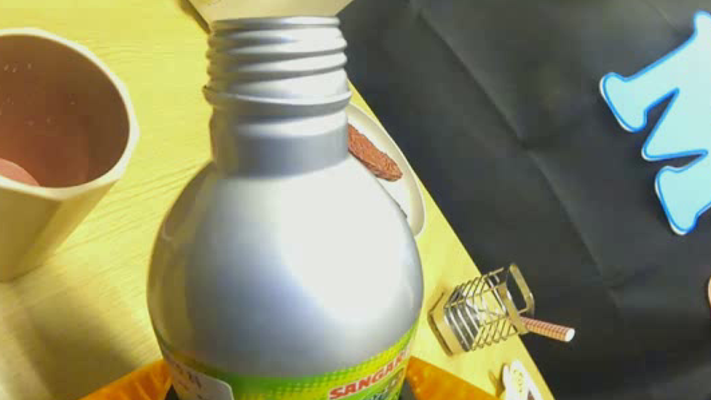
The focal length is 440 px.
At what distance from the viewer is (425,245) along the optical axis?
568 millimetres

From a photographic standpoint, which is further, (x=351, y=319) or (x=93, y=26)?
(x=93, y=26)

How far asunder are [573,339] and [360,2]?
824mm

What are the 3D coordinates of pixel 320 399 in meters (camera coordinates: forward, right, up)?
(0.085, -0.006, -0.049)

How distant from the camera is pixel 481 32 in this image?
666mm

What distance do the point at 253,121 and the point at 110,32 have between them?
378mm

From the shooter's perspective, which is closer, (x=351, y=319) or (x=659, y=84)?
(x=351, y=319)

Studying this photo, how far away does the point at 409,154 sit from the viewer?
0.772m

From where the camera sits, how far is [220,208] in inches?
3.16

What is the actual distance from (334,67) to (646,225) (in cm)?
75.3

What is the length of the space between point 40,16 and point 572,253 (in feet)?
2.721

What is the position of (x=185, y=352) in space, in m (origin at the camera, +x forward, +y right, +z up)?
(0.082, -0.034, -0.037)

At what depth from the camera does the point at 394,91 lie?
29.62 inches

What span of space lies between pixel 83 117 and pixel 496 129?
0.647m

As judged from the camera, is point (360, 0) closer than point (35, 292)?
No

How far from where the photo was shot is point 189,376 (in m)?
0.086

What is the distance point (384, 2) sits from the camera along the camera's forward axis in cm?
71.1

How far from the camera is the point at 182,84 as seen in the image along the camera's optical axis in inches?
15.14

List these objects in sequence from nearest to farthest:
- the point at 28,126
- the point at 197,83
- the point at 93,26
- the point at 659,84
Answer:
the point at 28,126 < the point at 93,26 < the point at 197,83 < the point at 659,84

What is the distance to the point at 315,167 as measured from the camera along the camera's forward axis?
0.083 m

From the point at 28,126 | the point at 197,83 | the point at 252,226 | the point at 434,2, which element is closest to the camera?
the point at 252,226

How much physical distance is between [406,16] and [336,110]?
2.361ft

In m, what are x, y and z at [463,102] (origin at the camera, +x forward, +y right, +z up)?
(0.712, 0.187, 0.186)
